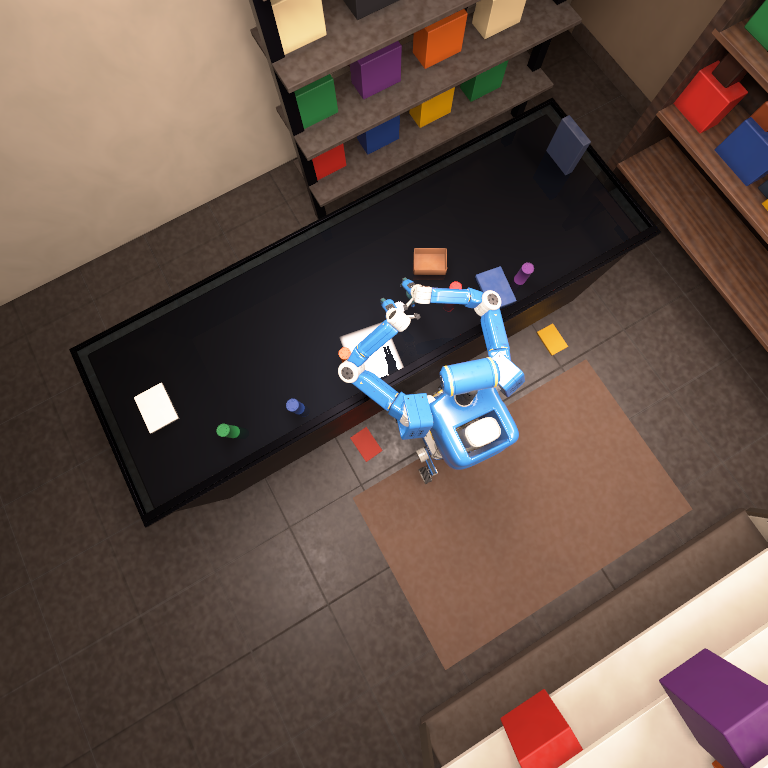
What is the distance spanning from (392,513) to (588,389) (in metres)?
1.77

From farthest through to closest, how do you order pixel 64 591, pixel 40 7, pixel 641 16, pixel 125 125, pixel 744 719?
pixel 641 16, pixel 64 591, pixel 125 125, pixel 40 7, pixel 744 719

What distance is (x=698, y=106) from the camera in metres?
2.28

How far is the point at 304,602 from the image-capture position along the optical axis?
2.68 metres

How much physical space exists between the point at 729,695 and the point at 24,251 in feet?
15.97

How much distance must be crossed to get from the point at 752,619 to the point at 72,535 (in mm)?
4473

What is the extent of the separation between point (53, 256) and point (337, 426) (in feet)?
8.91

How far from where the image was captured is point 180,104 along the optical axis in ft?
8.29

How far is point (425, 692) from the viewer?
2562mm

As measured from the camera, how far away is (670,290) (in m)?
3.08

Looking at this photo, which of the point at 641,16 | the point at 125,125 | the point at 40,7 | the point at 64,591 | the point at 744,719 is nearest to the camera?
the point at 744,719

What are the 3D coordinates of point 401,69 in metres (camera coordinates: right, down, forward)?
(0.114, -2.050, 2.478)

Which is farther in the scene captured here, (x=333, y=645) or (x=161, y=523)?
(x=161, y=523)

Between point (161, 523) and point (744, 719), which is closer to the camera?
point (744, 719)

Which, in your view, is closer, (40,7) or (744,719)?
(744,719)

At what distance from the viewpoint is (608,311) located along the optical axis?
3.06m

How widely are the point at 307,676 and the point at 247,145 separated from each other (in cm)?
396.8

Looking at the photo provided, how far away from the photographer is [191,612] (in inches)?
105.63

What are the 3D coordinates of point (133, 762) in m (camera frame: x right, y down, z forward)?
(-1.657, 2.503, 2.514)

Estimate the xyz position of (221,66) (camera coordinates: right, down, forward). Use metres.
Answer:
(-1.050, -2.051, 2.456)

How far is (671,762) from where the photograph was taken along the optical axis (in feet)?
5.67

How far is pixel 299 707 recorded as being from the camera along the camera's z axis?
2.56m

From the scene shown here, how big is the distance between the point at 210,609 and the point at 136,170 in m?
3.19
